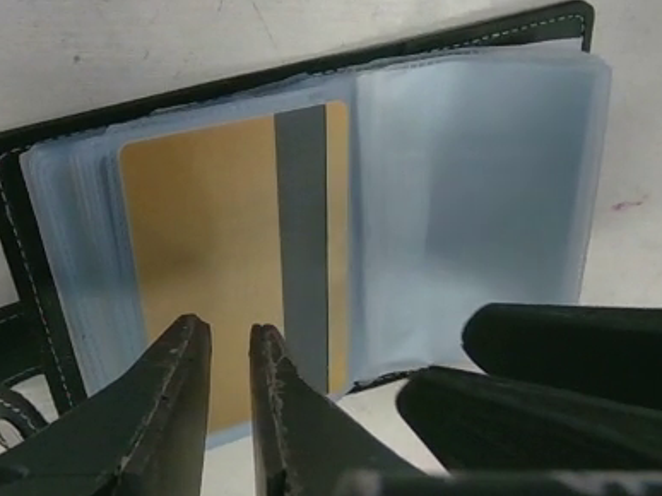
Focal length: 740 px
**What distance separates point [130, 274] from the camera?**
Approximately 16.7cm.

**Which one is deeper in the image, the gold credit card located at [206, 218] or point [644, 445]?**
The gold credit card located at [206, 218].

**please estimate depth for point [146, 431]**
Approximately 8.5cm.

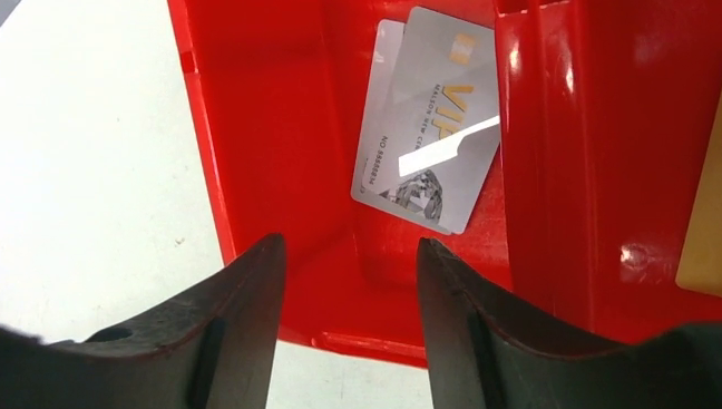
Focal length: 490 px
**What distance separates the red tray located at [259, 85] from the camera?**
Approximately 18.6cm.

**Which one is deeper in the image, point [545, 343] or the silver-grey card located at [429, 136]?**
The silver-grey card located at [429, 136].

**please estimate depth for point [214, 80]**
Approximately 16.8cm.

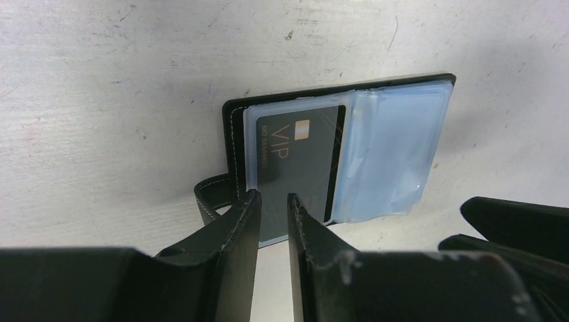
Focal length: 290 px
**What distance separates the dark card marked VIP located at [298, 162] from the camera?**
Approximately 16.7cm.

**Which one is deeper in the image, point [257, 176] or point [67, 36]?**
Point [257, 176].

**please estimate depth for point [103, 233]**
Approximately 14.8cm.

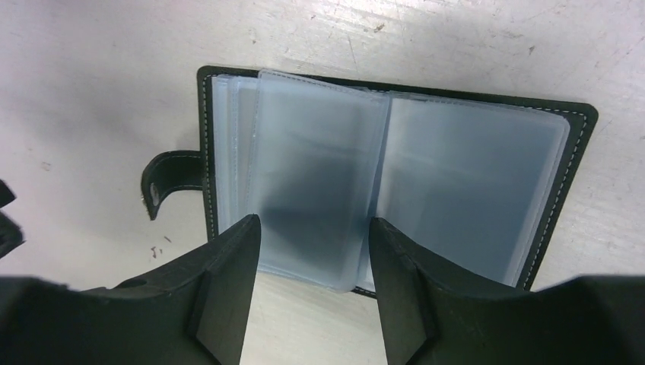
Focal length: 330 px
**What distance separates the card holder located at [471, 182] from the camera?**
Approximately 13.4cm.

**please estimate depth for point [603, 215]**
Approximately 13.0cm.

